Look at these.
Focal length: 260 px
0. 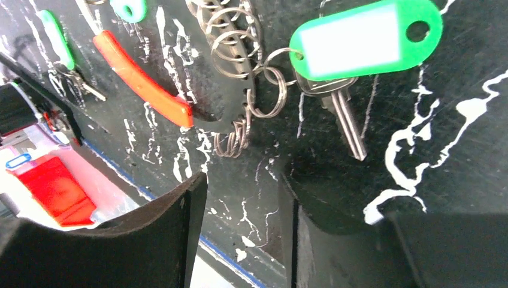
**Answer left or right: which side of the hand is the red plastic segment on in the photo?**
left

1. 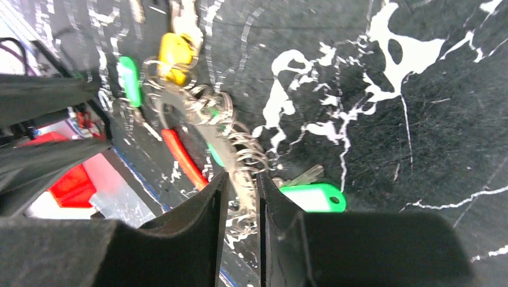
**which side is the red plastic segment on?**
left

